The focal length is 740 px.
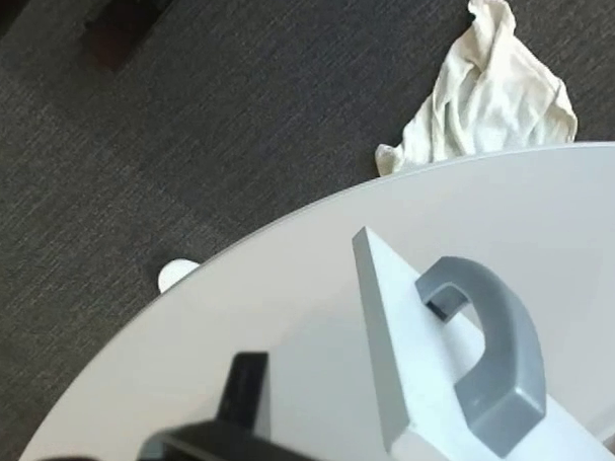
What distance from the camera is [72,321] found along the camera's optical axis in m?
1.317

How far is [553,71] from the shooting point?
1262mm

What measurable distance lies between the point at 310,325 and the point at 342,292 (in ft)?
0.109

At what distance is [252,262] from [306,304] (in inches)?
1.87

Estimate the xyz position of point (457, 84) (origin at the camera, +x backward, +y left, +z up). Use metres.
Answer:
(-1.249, -0.251, 0.242)

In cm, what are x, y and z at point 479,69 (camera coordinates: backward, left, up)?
(-125.5, -28.9, 26.9)

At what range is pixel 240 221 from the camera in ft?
4.205

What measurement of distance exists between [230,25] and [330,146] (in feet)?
0.818

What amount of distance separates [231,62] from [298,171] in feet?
0.679

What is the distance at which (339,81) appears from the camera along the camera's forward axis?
4.029ft

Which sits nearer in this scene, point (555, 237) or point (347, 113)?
point (555, 237)

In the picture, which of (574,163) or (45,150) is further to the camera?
(45,150)

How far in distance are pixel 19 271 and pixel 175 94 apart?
41.0cm

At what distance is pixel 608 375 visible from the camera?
538mm

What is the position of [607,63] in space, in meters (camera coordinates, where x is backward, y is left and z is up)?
(-1.260, -0.507, 0.282)

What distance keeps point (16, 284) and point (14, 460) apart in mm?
353

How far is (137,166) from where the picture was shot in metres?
1.245

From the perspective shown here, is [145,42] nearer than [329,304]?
No

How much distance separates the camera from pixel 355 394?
53.0cm

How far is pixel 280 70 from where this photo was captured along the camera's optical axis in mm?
1215

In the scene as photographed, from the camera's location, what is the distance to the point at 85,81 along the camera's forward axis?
1.206 m
